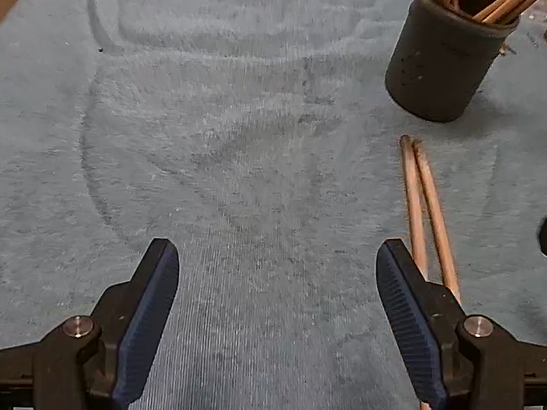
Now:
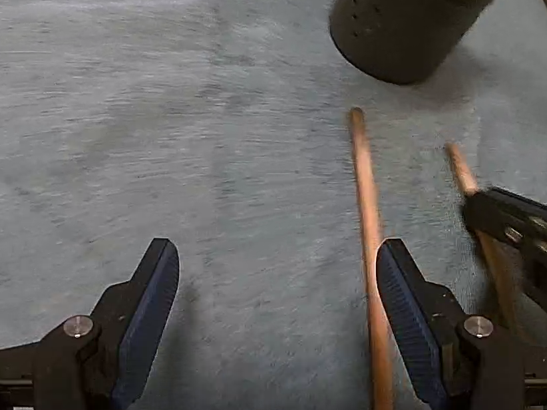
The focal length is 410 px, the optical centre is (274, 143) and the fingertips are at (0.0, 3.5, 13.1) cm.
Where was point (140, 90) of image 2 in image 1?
[256, 115]
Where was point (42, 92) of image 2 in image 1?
[184, 111]
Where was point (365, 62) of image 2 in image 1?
[411, 105]
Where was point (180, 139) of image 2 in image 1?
[284, 148]
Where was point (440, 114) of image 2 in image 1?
[466, 142]
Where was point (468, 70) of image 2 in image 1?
[488, 114]
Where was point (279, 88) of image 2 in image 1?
[351, 120]
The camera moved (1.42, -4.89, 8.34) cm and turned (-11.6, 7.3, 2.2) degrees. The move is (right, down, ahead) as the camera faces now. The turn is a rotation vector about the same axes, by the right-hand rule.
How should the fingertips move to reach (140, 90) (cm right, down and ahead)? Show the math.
Same point in image 1: (256, 115)
Lens distortion: too large to triangulate
Estimated depth: about 18.6 cm
Right of the camera: about -6.4 cm
Down from the camera: about -2.5 cm
Offset = (right, down, depth) - fingertips = (-6.4, -2.5, 18.6) - (0.0, 3.5, 13.1) = (-6.4, -6.0, 5.5) cm
Would closing now pinch that exact spot? no
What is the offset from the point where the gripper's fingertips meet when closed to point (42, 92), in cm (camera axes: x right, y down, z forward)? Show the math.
Same point in image 1: (184, 111)
Lens distortion: too large to triangulate
Estimated depth: about 17.5 cm
Right of the camera: about -11.3 cm
Down from the camera: about -2.4 cm
Offset = (right, down, depth) - fingertips = (-11.3, -2.4, 17.5) - (0.0, 3.5, 13.1) = (-11.3, -5.9, 4.4) cm
Would closing now pinch that exact spot? no
